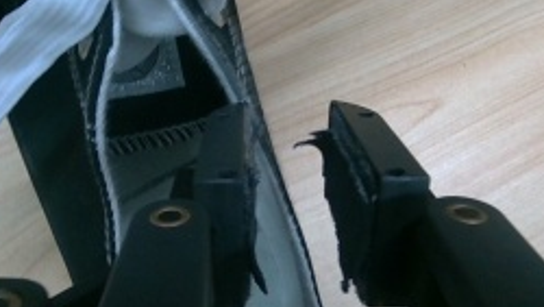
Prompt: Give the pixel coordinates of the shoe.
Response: 153,109

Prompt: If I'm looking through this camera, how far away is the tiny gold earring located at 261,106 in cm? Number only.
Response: no tiny gold earring visible

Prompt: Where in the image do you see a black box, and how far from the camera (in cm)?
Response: not in frame

